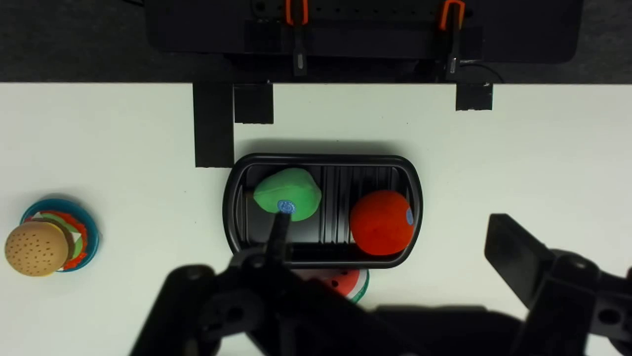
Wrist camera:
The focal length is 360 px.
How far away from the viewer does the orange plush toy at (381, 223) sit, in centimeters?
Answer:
~42.2 cm
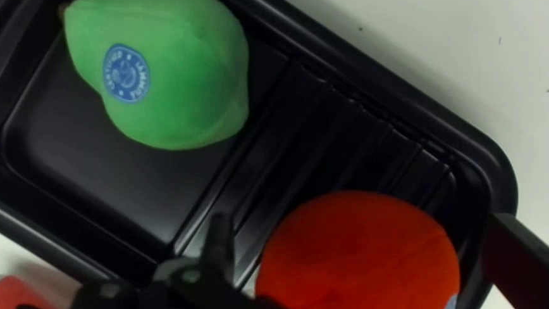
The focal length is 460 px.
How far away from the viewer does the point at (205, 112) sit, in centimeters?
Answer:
~17.5 cm
